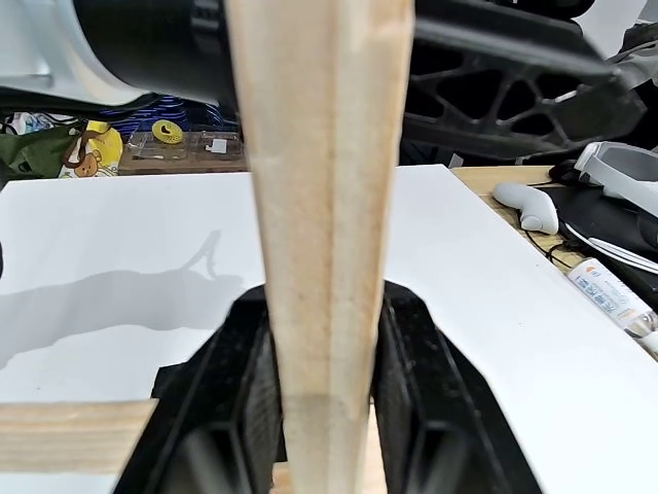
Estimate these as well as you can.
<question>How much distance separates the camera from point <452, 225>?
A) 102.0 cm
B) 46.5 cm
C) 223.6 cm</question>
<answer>B</answer>
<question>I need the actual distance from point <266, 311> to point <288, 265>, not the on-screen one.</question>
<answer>1.8 cm</answer>
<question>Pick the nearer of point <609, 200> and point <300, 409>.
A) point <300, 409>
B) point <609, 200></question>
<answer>A</answer>
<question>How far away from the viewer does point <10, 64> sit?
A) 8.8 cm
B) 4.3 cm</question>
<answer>A</answer>
